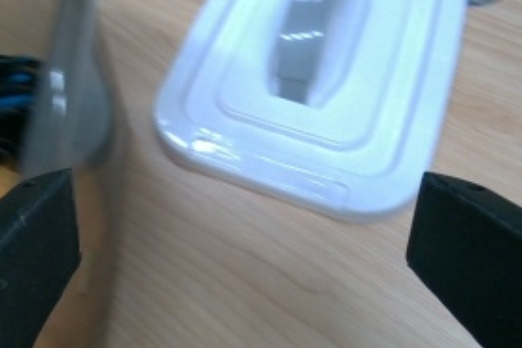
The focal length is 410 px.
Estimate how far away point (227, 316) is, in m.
0.213
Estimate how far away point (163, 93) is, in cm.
26.7
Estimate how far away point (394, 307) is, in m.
0.208
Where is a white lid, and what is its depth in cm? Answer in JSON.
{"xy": [333, 150], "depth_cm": 24.1}
